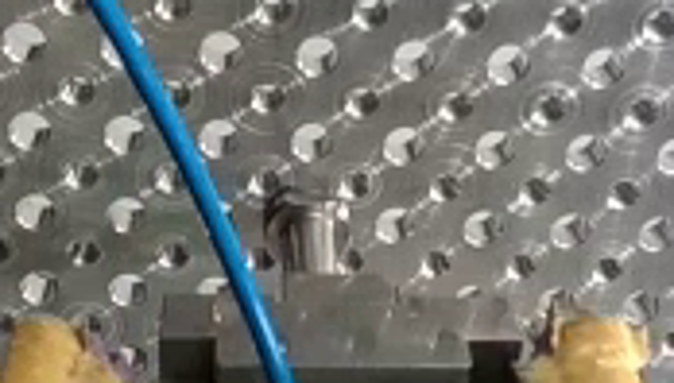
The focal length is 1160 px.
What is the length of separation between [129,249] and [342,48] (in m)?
0.07

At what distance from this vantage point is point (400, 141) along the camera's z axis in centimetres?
26.0

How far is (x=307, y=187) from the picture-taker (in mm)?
263

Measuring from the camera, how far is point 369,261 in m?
0.28

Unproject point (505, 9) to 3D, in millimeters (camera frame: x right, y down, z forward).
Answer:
(35, -38, 246)

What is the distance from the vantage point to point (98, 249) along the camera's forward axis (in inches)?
10.58

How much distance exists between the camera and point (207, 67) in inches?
9.73

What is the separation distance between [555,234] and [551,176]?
17mm

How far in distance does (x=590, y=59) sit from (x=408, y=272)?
6.5 centimetres

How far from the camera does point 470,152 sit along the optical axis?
0.26 metres

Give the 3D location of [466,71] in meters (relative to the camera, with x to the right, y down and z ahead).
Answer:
(0.028, -0.026, 0.252)

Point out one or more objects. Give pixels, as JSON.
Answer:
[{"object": "connector", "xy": [393, 377]}, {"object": "blue cable", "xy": [137, 67]}]

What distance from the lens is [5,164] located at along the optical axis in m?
0.26

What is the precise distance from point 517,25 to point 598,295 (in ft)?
0.24

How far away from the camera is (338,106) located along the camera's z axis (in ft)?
0.83
